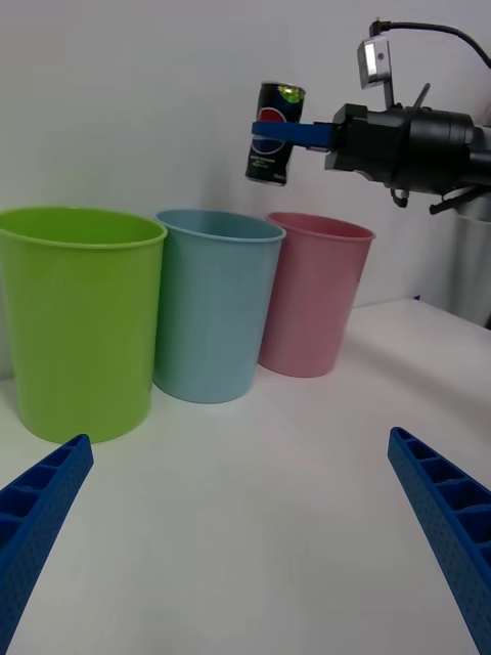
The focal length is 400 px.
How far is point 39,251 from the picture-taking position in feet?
1.087

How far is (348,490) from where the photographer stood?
1.315 ft

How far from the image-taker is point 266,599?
291 millimetres

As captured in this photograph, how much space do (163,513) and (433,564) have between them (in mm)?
236

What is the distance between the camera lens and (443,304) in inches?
45.86

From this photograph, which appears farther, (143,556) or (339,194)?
(339,194)

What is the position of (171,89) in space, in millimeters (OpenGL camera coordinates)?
(-91, 300, -499)

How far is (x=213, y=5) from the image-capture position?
490 millimetres

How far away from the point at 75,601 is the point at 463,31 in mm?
1071

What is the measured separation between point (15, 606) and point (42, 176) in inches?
18.55

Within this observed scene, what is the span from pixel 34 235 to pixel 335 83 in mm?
509

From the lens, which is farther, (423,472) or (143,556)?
(143,556)

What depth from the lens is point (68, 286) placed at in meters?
0.343

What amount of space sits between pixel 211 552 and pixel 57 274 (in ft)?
0.856

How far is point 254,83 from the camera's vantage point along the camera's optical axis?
556 mm

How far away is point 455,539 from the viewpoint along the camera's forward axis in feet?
0.316

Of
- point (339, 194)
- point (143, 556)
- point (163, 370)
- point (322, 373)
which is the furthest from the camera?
point (339, 194)

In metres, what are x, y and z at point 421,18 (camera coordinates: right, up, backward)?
(0.315, 0.550, -0.706)

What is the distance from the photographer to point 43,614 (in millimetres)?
264

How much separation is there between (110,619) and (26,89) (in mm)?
493

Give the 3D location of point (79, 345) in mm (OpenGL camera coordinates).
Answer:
(-151, -14, -369)

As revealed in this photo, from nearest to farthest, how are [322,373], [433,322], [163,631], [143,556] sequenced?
[163,631], [143,556], [322,373], [433,322]
